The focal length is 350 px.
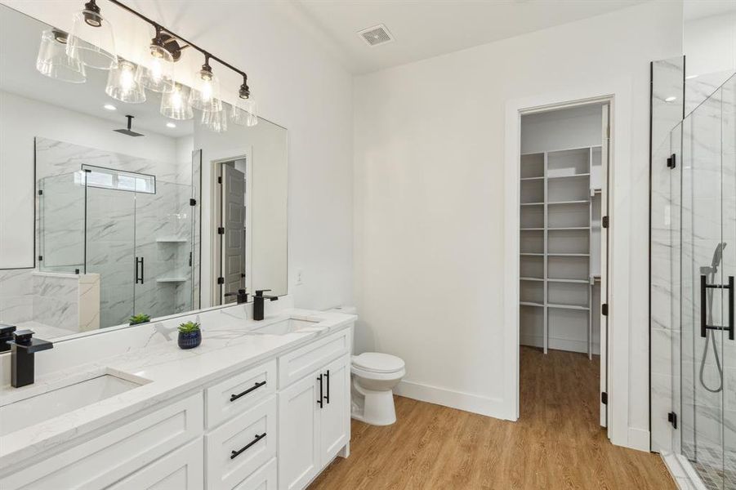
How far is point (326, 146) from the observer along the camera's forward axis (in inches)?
118

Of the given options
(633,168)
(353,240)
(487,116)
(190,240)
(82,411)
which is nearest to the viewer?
(82,411)

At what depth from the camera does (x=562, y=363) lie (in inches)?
156

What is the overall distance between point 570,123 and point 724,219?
10.5 feet

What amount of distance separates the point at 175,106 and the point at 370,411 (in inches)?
92.7

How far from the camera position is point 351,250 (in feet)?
11.1

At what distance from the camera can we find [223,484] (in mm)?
1322

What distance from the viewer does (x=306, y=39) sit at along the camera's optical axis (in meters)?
2.70

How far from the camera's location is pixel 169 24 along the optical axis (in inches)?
67.1

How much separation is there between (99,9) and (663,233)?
10.2ft

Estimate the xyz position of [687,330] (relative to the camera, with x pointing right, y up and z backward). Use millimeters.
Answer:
(1836, -491, -2033)

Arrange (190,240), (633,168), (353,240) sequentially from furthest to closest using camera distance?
(353,240)
(633,168)
(190,240)

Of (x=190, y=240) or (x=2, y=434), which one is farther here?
(x=190, y=240)

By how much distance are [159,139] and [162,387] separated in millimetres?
1166

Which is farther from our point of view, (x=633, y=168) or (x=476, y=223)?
(x=476, y=223)

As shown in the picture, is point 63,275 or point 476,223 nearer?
point 63,275

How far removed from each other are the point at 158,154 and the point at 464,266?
2.25m

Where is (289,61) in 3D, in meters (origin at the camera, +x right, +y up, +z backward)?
(-0.56, 1.31, -2.54)

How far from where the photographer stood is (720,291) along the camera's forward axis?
5.44 feet

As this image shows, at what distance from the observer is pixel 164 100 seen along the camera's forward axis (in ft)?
5.54

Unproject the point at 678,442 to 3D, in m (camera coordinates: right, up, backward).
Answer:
(1.89, -1.20, -2.15)

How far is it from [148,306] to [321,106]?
2030 millimetres

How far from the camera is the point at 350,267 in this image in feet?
11.0
